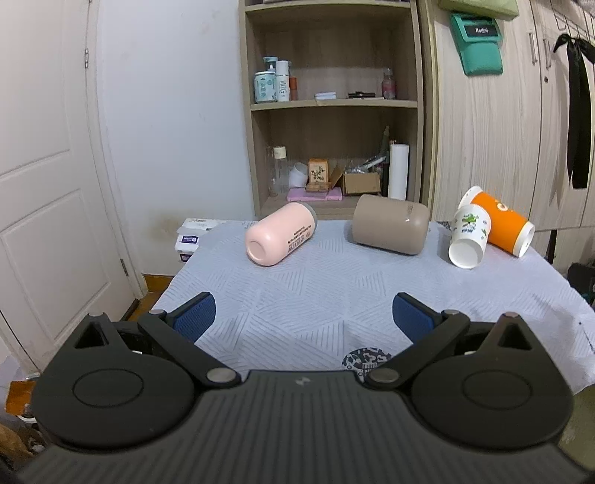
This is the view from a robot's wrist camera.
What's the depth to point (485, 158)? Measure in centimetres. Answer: 64 centimetres.
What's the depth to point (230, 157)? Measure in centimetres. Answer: 113 centimetres.
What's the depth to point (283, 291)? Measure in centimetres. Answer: 33 centimetres.
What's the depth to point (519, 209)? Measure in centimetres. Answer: 68 centimetres.
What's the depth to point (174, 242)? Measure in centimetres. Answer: 133 centimetres.
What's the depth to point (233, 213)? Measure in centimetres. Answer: 124 centimetres.
